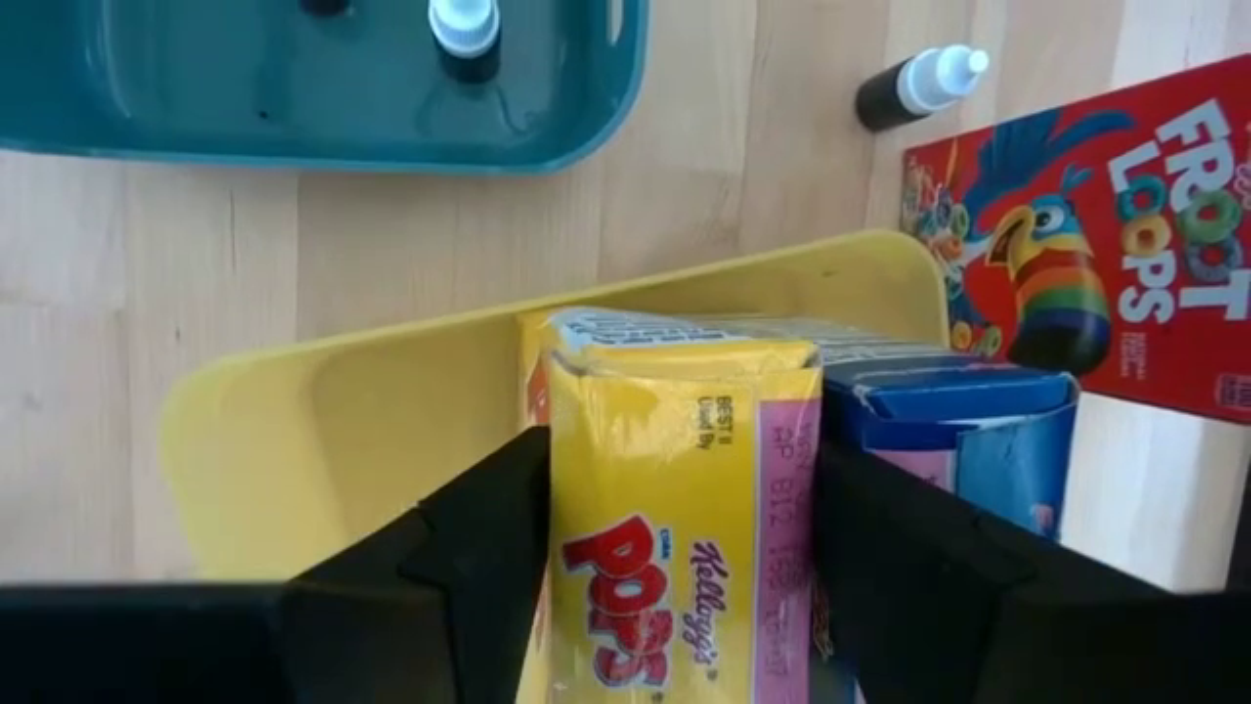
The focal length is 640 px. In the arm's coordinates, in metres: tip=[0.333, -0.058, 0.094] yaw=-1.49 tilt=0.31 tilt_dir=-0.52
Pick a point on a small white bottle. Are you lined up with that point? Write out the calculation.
Small white bottle: pixel (927, 81)
Spot straight below the gripper: (684, 458)
Offset right in the picture ≈ 0.092 m
Offset up in the picture ≈ 0.089 m
Picture right, in the arm's axes = (cos(yaw), sin(yaw)) = (cos(-1.49), sin(-1.49)) = (0.081, -0.997)
Picture up, in the arm's axes = (-sin(yaw), cos(yaw)) = (0.997, 0.081)
Move = offset right × picture right + offset up × picture up = 0.092 × (0.081, -0.997) + 0.089 × (0.997, 0.081) = (0.096, -0.085) m
Goal = tip + move = (0.333, -0.058) + (0.096, -0.085) = (0.429, -0.143) m
Distance to move = √(0.096² + (-0.085)²) = 0.128 m
Lined up (within 0.02 m)? 0.128 ≥ 0.02, so no
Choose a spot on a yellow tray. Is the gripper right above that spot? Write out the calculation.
Yellow tray: pixel (319, 431)
Spot straight below the gripper: (684, 458)
Offset right in the picture ≈ -0.090 m
Offset up in the picture ≈ -0.017 m, ignoring height (the point only appears above the landing spot because of the viewpoint)
Picture right, in the arm's axes = (cos(yaw), sin(yaw)) = (cos(-1.49), sin(-1.49)) = (0.081, -0.997)
Picture up, in the arm's axes = (-sin(yaw), cos(yaw)) = (0.997, 0.081)
Move = offset right × picture right + offset up × picture up = -0.090 × (0.081, -0.997) + (-0.017) × (0.997, 0.081) = (-0.024, 0.088) m
Goal = tip + move = (0.333, -0.058) + (-0.024, 0.088) = (0.309, 0.030) m
Distance to move = √((-0.024)² + 0.088²) = 0.091 m
Lined up (within 0.02 m)? 0.091 ≥ 0.02, so no
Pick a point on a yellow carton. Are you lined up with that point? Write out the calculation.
Yellow carton: pixel (685, 399)
Spot straight below the gripper: (684, 458)
Offset right in the picture ≈ -0.007 m
Offset up in the picture ≈ 0.016 m
Picture right, in the arm's axes = (cos(yaw), sin(yaw)) = (cos(-1.49), sin(-1.49)) = (0.081, -0.997)
Picture up, in the arm's axes = (-sin(yaw), cos(yaw)) = (0.997, 0.081)
Move = offset right × picture right + offset up × picture up = -0.007 × (0.081, -0.997) + 0.016 × (0.997, 0.081) = (0.015, 0.008) m
Goal = tip + move = (0.333, -0.058) + (0.015, 0.008) = (0.348, -0.050) m
Distance to move = √(0.015² + 0.008²) = 0.017 m
Lined up (within 0.02 m)? 0.017 < 0.02, so yes
